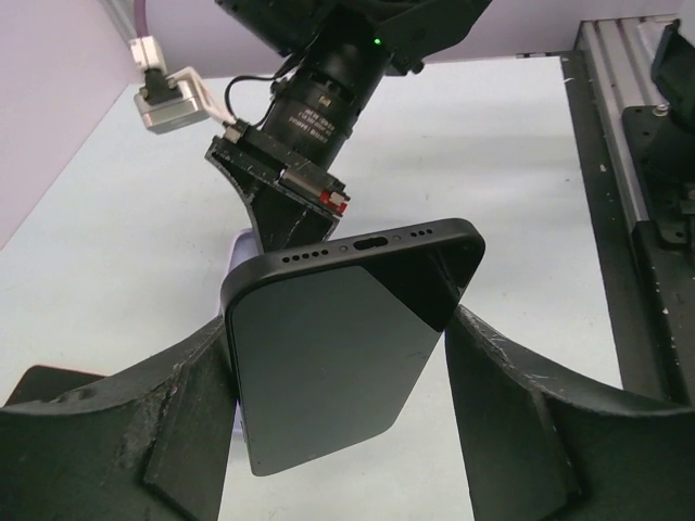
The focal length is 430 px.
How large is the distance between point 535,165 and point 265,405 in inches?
17.32

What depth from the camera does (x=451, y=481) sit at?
30.5cm

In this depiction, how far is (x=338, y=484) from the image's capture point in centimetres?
31.6

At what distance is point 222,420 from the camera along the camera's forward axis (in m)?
0.12

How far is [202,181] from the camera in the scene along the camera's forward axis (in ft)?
1.82

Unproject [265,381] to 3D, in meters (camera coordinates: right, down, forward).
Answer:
(-0.027, 0.037, 0.133)

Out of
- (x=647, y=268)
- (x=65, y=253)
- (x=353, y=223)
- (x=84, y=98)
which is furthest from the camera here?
(x=84, y=98)

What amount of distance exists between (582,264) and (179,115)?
0.36m

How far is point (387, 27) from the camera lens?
256mm

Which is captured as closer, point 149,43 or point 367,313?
point 367,313

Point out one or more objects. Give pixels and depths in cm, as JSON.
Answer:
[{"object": "phone", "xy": [336, 358], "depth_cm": 13.6}]

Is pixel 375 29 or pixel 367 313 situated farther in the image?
pixel 375 29

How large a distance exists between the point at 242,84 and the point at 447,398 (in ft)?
1.94

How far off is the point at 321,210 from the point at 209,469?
212 millimetres

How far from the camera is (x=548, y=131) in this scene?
1.662ft

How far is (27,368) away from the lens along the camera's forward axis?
423 mm

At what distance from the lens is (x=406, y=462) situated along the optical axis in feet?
1.04

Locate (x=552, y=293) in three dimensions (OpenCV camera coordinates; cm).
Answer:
(18.2, 2.7, 38.1)
